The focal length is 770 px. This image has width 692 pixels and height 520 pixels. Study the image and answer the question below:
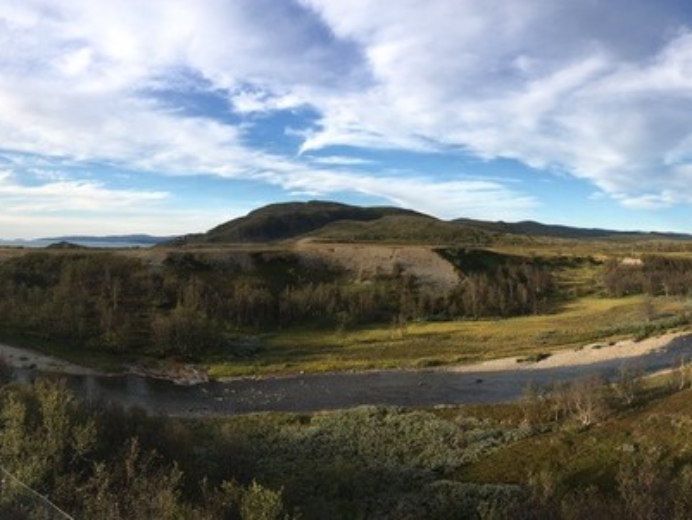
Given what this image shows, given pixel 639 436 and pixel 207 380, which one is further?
pixel 207 380

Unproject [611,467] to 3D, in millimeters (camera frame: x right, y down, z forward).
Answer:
(12221, 9511, 35328)

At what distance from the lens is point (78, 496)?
2240 centimetres

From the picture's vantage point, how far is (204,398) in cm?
6402

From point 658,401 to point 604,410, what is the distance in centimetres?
395

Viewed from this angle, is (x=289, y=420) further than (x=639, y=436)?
Yes

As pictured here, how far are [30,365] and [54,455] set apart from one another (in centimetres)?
5442

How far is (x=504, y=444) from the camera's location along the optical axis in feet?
137

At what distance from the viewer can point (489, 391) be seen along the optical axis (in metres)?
61.8

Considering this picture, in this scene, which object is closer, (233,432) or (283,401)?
(233,432)

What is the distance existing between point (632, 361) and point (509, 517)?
5034 cm

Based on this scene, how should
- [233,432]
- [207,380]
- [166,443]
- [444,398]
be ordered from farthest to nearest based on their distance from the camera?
[207,380] → [444,398] → [233,432] → [166,443]

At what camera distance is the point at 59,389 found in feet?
113

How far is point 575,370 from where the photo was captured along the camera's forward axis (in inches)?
2735

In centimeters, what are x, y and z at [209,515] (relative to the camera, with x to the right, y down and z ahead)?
(-357, 669, 2016)

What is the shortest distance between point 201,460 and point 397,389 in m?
30.5

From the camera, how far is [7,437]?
24985mm

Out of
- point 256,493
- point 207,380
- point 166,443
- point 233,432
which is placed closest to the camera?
point 256,493

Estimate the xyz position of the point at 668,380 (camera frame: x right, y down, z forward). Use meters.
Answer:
(23.15, 8.66, 55.13)

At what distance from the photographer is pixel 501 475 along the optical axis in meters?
36.5

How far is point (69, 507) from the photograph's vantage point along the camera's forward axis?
851 inches

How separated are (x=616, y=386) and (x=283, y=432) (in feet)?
72.9

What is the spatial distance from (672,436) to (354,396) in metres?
27.5
